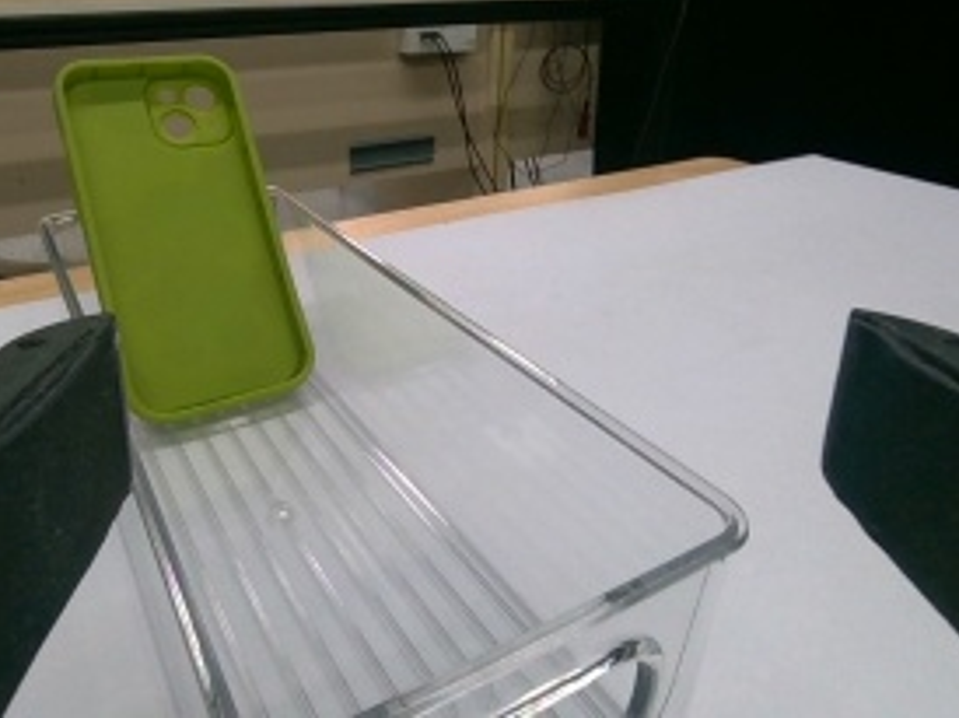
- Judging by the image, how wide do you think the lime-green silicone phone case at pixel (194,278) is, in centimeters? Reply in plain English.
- The real-world width of the lime-green silicone phone case at pixel (194,278) is close to 7.4 cm.
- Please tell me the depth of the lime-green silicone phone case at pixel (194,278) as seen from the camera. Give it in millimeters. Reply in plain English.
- The camera sees the lime-green silicone phone case at pixel (194,278) at a depth of 309 mm.
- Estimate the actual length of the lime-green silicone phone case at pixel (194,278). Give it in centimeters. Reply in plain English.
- In the real world, the longest dimension of the lime-green silicone phone case at pixel (194,278) is about 15.1 cm.
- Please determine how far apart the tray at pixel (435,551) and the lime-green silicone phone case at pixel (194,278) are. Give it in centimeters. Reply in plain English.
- The straight-line distance between the tray at pixel (435,551) and the lime-green silicone phone case at pixel (194,278) is 14.9 cm.
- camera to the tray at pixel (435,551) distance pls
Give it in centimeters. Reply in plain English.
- In camera coordinates, the tray at pixel (435,551) has a depth of 23.1 cm.
